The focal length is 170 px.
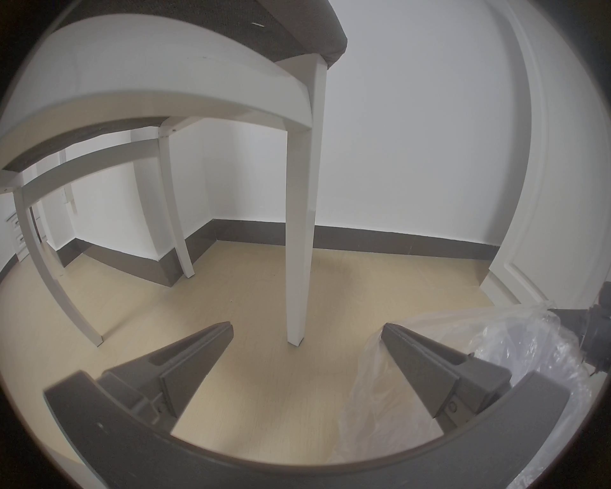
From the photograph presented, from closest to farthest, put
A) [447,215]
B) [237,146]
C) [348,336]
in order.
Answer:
[348,336]
[237,146]
[447,215]

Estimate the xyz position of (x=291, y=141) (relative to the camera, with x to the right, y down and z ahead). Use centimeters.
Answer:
(-1.2, -9.2, 13.1)

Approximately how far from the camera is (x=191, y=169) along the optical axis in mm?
433

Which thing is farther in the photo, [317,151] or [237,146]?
[237,146]

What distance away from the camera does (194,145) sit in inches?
16.44

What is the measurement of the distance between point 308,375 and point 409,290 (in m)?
0.38

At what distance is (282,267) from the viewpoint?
1.688ft

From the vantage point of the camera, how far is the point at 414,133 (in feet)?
1.31

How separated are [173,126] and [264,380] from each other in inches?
18.46

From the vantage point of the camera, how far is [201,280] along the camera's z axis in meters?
0.43

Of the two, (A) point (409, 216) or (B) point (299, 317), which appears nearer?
(B) point (299, 317)

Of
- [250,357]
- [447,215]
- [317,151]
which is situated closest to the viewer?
[317,151]

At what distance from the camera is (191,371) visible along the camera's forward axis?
0.169ft

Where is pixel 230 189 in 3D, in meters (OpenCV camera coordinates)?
(-0.261, -0.194, 0.532)

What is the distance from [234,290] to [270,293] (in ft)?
0.33

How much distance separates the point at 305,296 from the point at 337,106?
1.685 ft

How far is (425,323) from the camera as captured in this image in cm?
33.7

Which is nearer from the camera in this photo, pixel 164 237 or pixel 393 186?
pixel 164 237

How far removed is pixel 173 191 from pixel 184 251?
16.9 centimetres

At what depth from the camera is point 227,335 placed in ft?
0.29

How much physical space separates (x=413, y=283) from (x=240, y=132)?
2.421 ft

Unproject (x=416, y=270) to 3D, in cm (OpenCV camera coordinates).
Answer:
(40.6, 9.5, 52.8)

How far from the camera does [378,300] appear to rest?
0.41m
